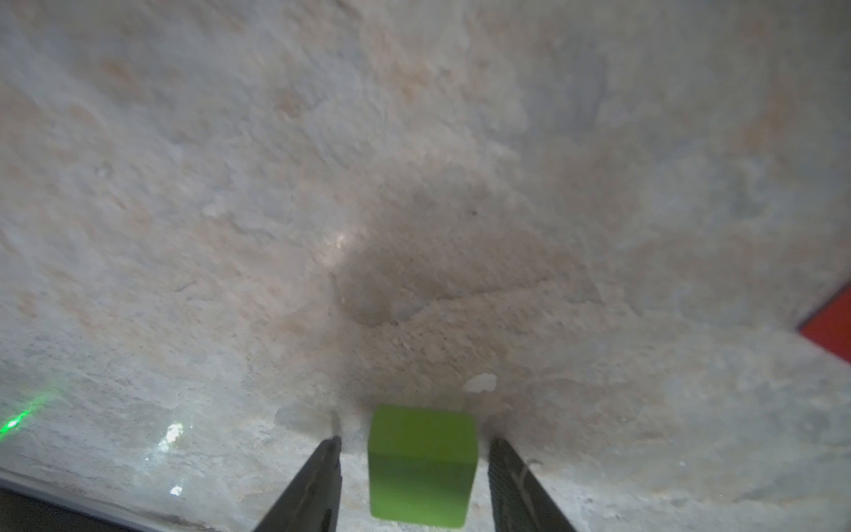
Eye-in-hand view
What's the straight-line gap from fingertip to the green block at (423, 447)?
0.7 inches
